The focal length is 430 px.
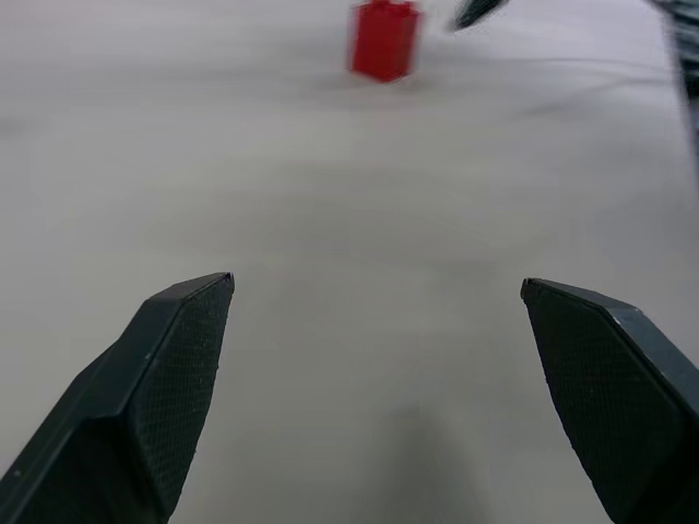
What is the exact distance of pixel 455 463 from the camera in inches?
3.72

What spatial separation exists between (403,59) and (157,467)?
25.7cm

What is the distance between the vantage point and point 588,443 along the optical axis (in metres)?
0.073

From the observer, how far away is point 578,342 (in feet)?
0.259

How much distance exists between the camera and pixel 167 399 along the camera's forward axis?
6.6 cm

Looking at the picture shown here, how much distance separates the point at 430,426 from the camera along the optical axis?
10.0 cm

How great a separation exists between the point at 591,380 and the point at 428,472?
0.133 ft

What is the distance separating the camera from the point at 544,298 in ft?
0.302

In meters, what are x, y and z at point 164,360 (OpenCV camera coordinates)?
(-0.028, 0.015, 0.065)

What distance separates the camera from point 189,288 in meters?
0.082

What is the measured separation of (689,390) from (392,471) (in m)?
0.058

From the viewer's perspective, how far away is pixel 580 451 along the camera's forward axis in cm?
7.4

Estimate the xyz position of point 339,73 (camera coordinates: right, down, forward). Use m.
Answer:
(-0.006, -0.118, 0.265)

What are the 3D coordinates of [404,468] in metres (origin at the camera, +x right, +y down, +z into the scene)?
(0.012, 0.045, 0.094)

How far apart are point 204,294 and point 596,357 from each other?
0.233 feet

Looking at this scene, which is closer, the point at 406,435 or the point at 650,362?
the point at 650,362

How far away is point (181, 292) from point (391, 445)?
0.057 meters

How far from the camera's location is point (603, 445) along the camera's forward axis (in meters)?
0.070

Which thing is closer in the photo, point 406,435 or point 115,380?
point 115,380

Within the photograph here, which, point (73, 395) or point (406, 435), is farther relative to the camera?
point (406, 435)
